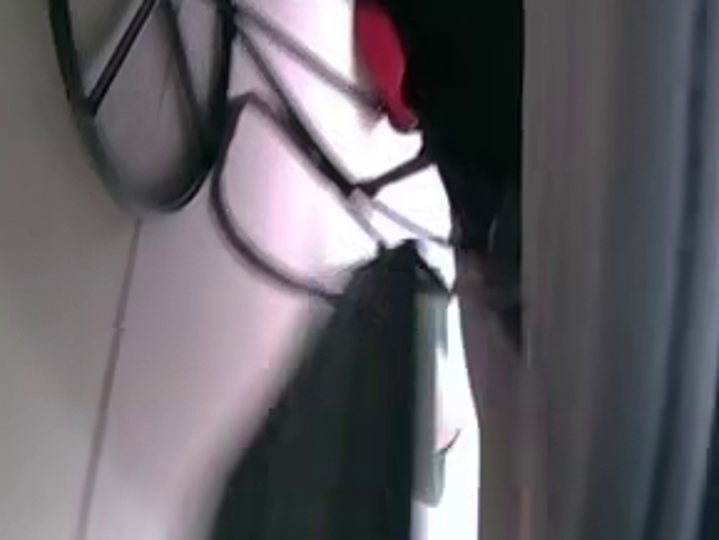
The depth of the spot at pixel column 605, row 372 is 62 mm.
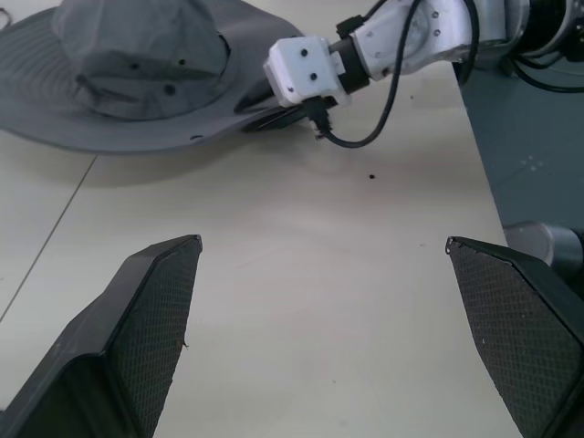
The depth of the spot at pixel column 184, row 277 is 88 mm.
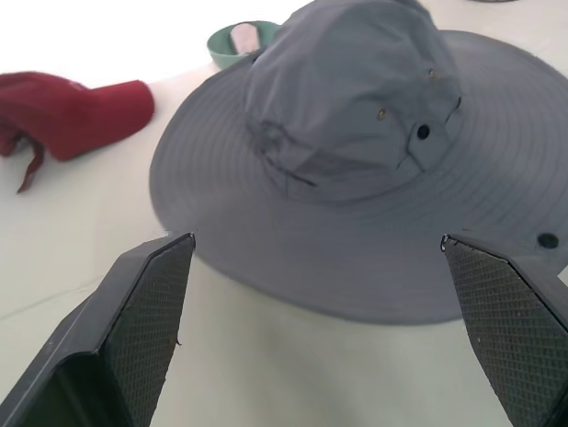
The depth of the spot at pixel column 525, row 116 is 215 mm.
